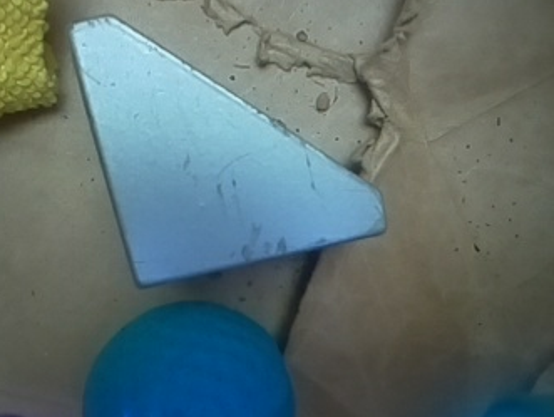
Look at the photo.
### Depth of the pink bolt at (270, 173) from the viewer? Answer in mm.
I don't see the pink bolt anywhere in the frame.

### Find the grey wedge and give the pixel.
(213, 156)

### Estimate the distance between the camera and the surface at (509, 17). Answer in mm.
119 mm

